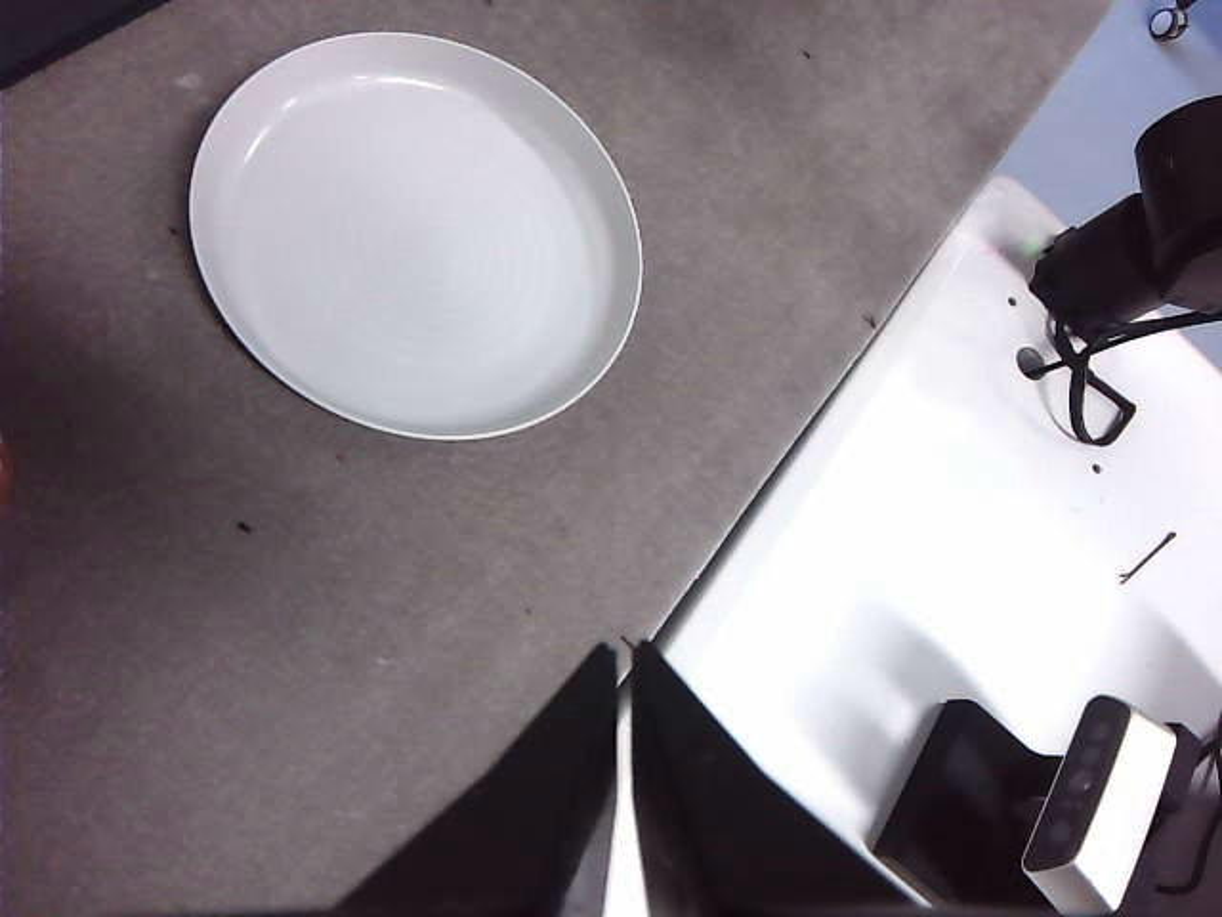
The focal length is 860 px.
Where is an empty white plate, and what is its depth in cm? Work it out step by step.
Location: (417, 230)
Edges: (222, 107), (610, 365)
Size in pixels = sqrt((610 - 222)^2 + (365 - 107)^2) = 466 px
True size: about 18.7 cm
Distance from the camera = focal length * true size / size in pixels = 860 * 18.7 / 466 = 34.5 cm
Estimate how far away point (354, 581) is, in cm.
33.6
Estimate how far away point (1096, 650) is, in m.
0.459
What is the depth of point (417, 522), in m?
0.350
